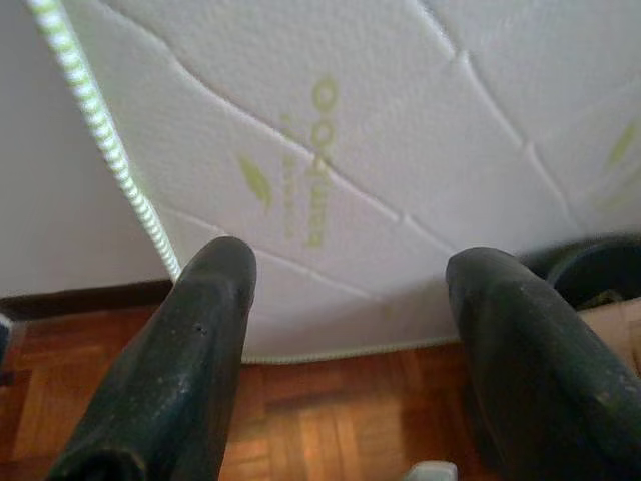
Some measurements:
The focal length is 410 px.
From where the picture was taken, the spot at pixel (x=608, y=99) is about 27.6 cm away.
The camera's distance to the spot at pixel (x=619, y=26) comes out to 22.7 cm.
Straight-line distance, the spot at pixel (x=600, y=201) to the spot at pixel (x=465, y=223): 13.7 cm.
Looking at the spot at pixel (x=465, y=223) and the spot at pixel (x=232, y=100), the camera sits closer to the spot at pixel (x=232, y=100).
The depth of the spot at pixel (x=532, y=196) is 37.1 cm.
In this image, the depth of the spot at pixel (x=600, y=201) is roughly 39.7 cm.
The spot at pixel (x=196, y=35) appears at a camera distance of 20.5 cm.
